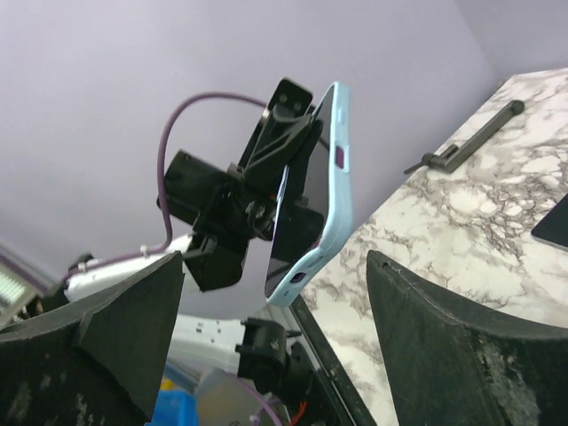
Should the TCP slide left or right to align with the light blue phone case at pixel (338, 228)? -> Right.
